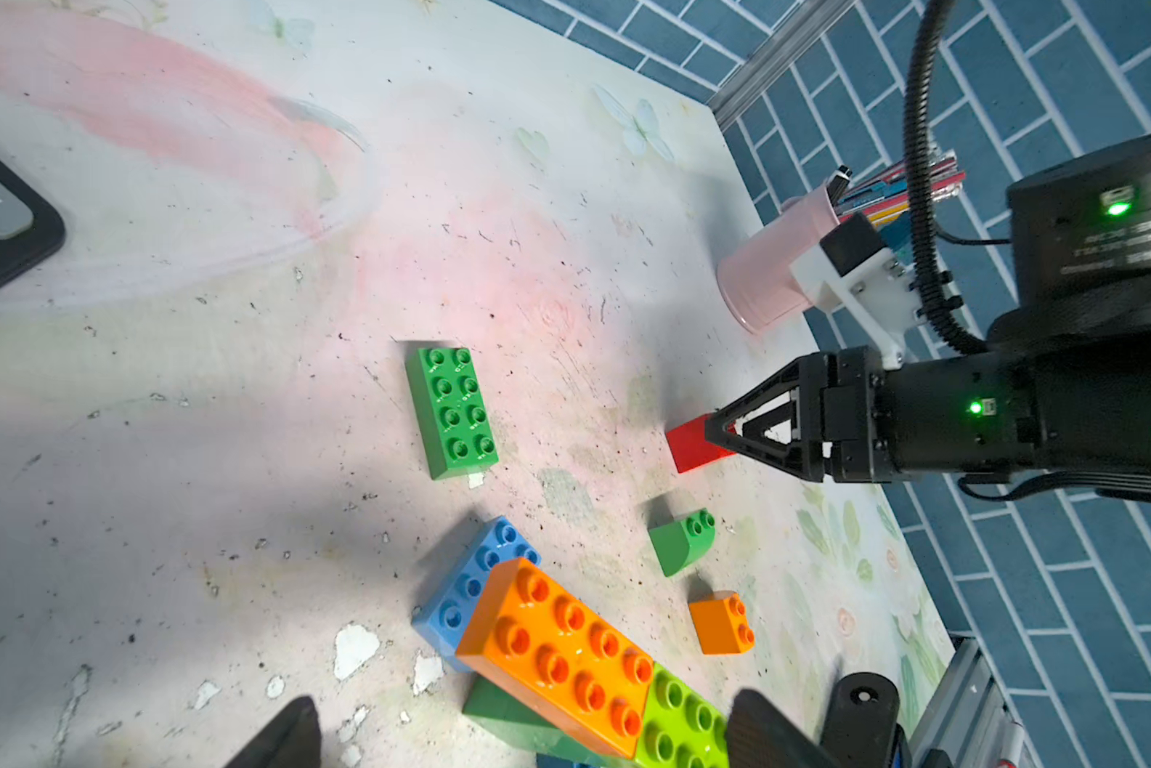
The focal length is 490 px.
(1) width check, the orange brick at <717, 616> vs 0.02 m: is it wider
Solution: yes
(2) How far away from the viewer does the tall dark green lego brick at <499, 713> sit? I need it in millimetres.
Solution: 204
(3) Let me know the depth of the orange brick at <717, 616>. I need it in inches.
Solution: 12.3
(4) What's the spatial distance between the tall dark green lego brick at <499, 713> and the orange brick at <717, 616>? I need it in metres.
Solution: 0.173
